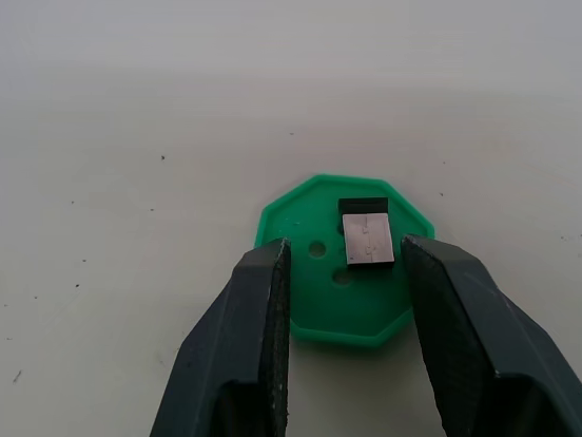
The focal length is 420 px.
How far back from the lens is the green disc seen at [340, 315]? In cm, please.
The camera is 9.6 cm from the green disc seen at [340, 315].
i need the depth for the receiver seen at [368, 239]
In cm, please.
Estimated at 10.2 cm.
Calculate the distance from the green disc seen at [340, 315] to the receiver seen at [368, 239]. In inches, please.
0.8 in or so.
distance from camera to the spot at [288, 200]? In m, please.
Roughly 0.113 m from the viewpoint.
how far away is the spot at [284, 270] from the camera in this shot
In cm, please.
Its depth is about 8.9 cm.
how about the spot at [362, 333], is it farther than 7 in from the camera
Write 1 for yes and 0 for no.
0
